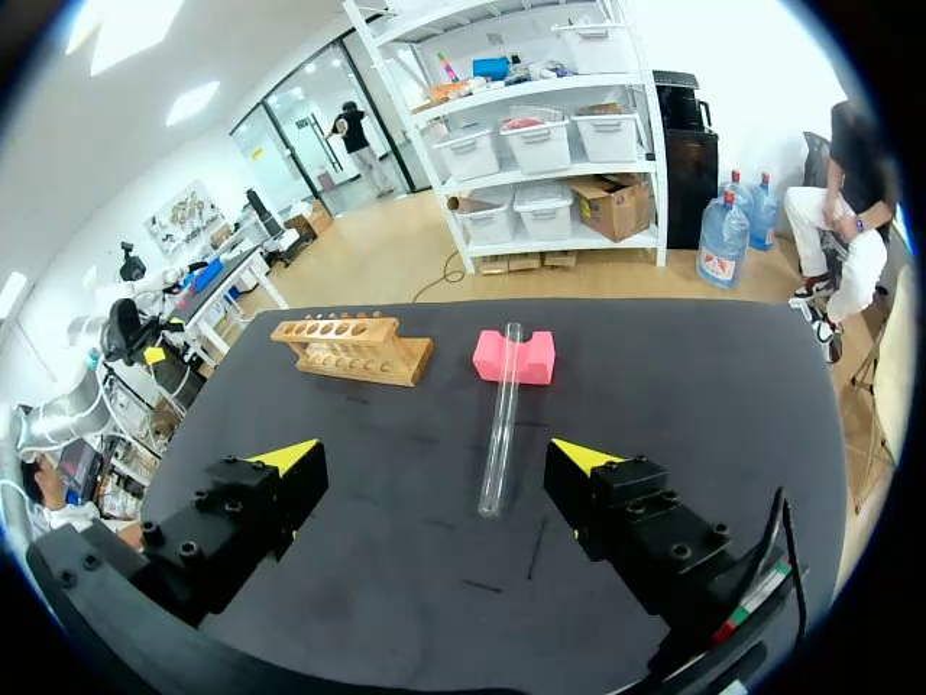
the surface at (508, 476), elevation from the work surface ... 0 centimeters
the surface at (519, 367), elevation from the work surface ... 2 centimeters
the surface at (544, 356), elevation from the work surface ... 4 centimeters
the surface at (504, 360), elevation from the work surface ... 3 centimeters
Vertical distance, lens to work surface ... 28 centimeters
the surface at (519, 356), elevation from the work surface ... 3 centimeters
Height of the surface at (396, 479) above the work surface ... 0 centimeters
